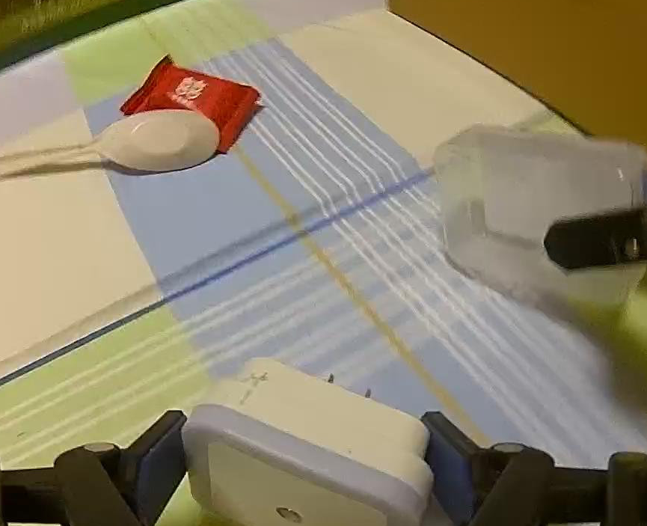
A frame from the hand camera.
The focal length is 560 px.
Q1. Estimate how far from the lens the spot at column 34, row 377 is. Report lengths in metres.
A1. 0.209

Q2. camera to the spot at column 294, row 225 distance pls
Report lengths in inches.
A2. 10.3

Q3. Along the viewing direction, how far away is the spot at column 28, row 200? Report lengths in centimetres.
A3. 27.7

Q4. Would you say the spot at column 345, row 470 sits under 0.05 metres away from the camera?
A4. no

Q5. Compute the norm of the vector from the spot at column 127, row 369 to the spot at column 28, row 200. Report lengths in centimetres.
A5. 13.1

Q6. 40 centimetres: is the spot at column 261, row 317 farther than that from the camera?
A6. no

